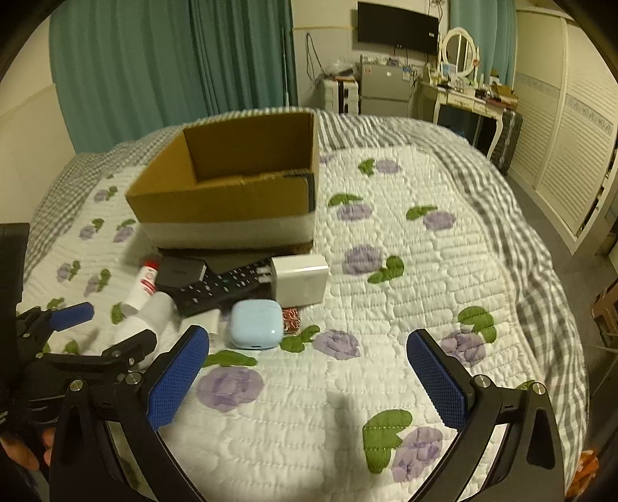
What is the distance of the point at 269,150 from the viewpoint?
1.156ft

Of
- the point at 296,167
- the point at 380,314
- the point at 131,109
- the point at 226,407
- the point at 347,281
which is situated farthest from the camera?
the point at 131,109

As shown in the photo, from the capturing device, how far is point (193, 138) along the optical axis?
1.054 feet

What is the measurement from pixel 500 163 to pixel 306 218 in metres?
2.476

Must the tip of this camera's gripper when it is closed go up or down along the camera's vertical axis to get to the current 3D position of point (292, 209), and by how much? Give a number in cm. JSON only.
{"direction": "up", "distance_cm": 8.5}

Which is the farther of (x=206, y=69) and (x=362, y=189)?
(x=206, y=69)

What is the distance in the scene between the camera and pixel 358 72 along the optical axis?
1.375 m

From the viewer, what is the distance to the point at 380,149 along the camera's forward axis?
0.392 meters

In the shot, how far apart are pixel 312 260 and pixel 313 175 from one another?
0.079 meters

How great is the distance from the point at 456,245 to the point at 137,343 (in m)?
0.316

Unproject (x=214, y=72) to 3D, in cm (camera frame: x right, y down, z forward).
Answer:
(-90.0, -178.4, 160.8)

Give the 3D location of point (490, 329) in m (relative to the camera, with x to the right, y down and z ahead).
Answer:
(0.174, 0.068, 0.172)

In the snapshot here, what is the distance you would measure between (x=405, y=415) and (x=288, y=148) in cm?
37.4

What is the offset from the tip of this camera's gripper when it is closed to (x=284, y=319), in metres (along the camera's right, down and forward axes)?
(-0.024, 0.021, 0.095)

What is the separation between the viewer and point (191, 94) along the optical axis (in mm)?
1550

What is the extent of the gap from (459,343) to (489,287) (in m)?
0.068

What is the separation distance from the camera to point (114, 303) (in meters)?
0.224

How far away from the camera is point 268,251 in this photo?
0.282 metres

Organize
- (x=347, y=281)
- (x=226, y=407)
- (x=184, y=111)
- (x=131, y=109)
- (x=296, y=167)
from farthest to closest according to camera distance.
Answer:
(x=184, y=111)
(x=131, y=109)
(x=296, y=167)
(x=347, y=281)
(x=226, y=407)

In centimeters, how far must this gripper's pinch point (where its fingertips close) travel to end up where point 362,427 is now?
7.5

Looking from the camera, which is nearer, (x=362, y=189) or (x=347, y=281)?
(x=347, y=281)

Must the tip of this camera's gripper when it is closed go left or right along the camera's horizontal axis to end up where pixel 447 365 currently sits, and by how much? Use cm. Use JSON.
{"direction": "right", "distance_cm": 5.1}

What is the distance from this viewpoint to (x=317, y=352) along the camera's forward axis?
0.596ft

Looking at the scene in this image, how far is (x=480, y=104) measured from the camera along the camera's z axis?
125.9cm

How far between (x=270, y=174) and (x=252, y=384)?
332mm

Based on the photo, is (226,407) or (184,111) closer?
(226,407)

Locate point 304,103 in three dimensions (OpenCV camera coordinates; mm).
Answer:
(-36, -1459, 1883)
